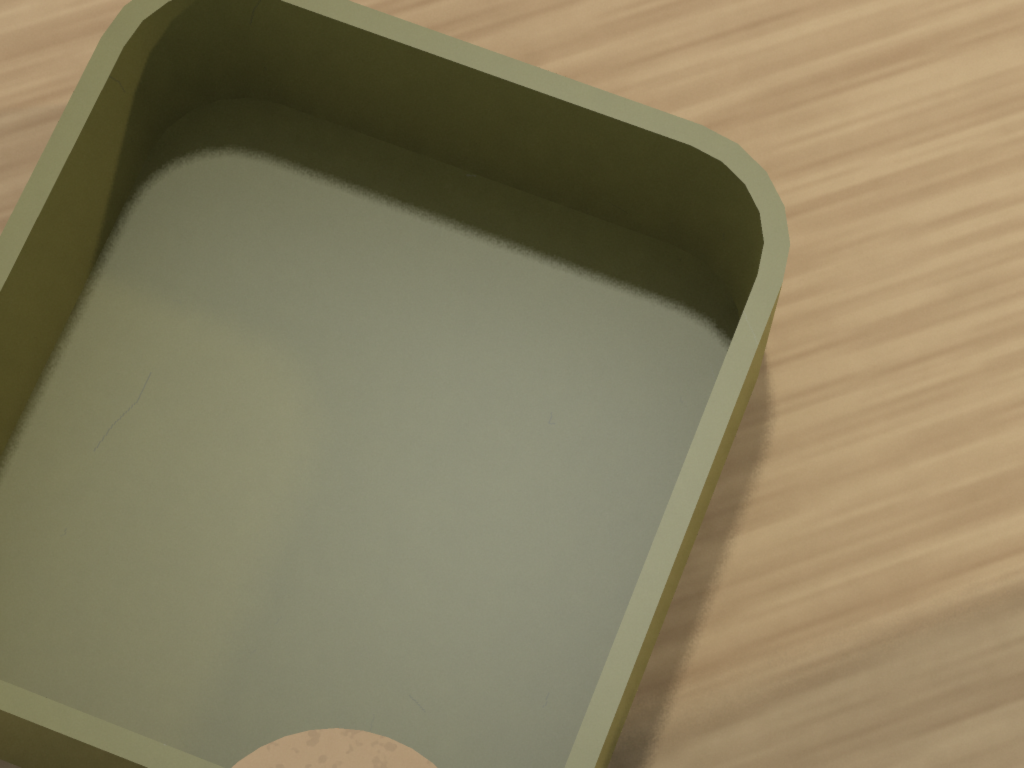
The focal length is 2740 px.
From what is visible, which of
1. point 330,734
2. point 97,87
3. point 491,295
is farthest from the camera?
point 491,295

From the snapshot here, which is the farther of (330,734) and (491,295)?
(491,295)

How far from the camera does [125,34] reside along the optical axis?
58.0 cm

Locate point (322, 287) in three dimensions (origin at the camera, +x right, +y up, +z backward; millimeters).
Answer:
(-42, 22, -614)

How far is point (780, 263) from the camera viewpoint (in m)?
0.563

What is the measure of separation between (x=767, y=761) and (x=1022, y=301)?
0.122 meters

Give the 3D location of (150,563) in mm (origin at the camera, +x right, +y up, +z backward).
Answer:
(-78, -39, -590)

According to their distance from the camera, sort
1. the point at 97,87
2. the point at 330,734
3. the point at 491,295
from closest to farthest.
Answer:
the point at 330,734
the point at 97,87
the point at 491,295

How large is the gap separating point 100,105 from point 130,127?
27 millimetres

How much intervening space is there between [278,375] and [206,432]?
0.067 feet

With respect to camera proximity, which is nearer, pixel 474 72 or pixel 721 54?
pixel 474 72

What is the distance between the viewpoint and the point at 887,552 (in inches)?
23.47

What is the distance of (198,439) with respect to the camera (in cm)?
60.0

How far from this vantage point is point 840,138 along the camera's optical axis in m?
0.633

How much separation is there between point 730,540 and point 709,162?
0.274ft

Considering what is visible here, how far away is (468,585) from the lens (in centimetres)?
58.9

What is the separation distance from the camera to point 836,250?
623 mm

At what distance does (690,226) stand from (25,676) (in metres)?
0.174

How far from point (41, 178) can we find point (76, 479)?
70mm

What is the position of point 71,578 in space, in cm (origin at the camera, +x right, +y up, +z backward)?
(-9.4, -4.2, -58.8)

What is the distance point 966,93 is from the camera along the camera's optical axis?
2.093 feet

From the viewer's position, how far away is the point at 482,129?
1.979 ft
